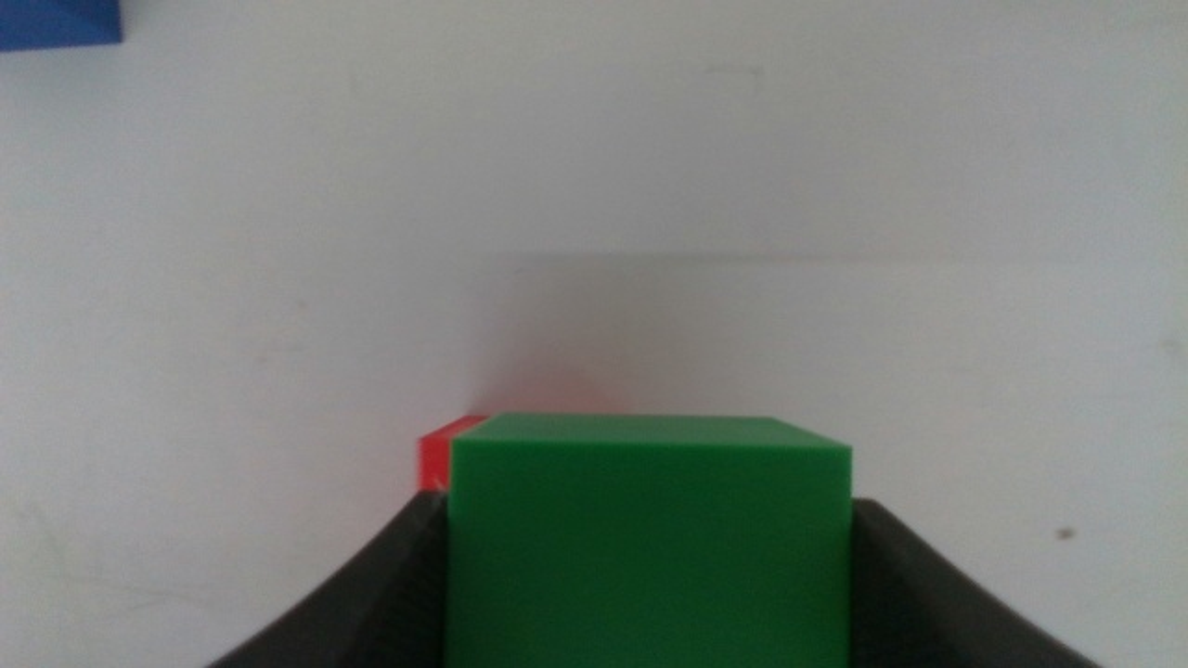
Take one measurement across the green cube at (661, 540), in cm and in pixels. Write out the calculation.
Physical size ~ 5.2 cm
Opposite edges: (450, 540), (849, 540)
Size in the image = 849 - 450 = 399 px
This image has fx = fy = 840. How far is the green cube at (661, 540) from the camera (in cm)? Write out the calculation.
Distance from the camera = focal length * physical size / size in the image = 840 * 5.2 / 399 = 10.9 cm
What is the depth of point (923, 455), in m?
0.236
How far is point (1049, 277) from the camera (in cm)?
23.4
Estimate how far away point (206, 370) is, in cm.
24.5
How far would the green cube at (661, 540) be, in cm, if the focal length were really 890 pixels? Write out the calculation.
Distance from the camera = focal length * physical size / size in the image = 890 * 5.2 / 399 = 11.6 cm
